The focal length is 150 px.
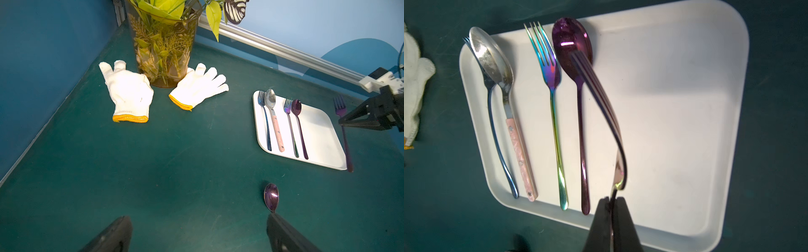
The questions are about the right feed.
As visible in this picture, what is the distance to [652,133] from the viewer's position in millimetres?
155

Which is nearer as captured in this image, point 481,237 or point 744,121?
point 744,121

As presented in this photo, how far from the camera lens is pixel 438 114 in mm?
259

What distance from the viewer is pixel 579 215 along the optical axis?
0.20m

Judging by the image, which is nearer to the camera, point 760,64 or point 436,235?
point 760,64

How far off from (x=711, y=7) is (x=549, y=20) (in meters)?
0.15

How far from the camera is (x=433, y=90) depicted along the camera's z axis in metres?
0.25

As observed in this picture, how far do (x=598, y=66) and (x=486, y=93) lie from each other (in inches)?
6.52

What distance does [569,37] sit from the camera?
0.14 m

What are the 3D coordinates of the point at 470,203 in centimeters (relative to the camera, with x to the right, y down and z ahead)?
(-25.5, 13.6, 28.8)

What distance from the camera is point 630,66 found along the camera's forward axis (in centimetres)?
14.7

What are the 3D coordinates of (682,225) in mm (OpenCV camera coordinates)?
(83, 101, 166)

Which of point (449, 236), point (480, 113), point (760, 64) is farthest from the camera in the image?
point (449, 236)

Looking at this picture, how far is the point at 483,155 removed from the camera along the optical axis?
0.23m

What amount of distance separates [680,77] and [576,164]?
145 millimetres

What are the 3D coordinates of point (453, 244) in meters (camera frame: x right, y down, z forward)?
(-0.348, 0.252, 0.349)

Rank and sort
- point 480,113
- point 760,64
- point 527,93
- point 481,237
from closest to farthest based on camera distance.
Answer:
1. point 760,64
2. point 527,93
3. point 480,113
4. point 481,237

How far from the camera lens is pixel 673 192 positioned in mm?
162

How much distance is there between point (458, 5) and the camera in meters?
0.20

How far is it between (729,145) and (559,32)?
177 mm

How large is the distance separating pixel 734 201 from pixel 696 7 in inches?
6.50

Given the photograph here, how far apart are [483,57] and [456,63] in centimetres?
9.0

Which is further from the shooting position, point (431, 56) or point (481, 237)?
point (481, 237)
